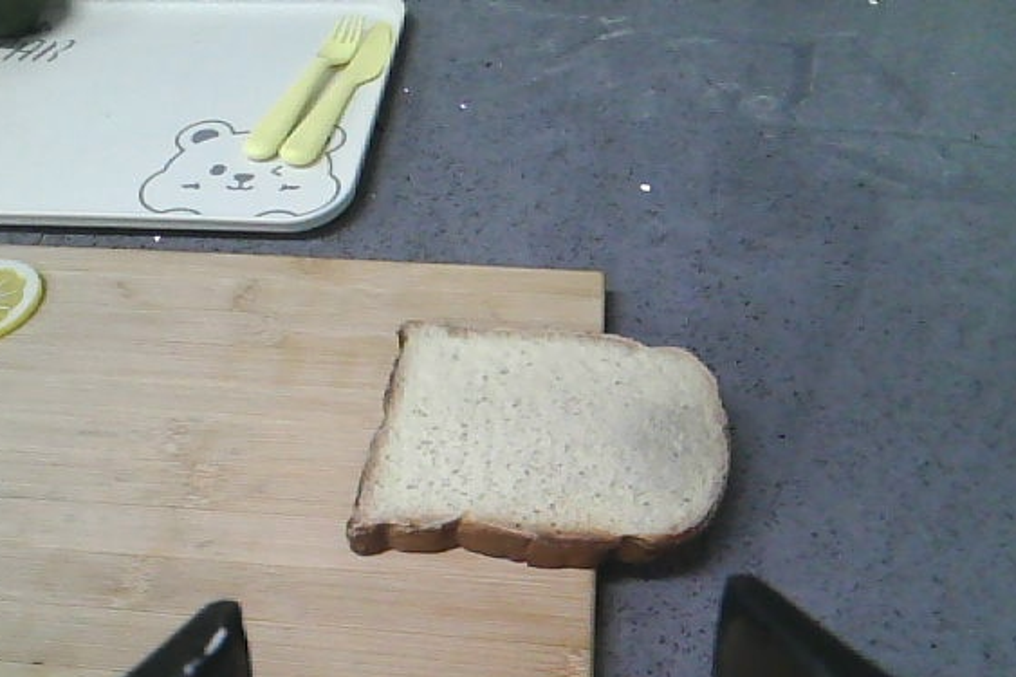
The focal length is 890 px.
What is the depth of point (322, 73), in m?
0.577
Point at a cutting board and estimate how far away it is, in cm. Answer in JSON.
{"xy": [130, 461], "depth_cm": 36.9}
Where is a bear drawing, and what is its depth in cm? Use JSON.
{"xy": [208, 179], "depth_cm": 51.7}
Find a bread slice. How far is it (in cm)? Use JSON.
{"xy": [553, 450], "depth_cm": 34.1}
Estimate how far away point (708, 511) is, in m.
0.321
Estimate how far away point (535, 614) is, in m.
0.315
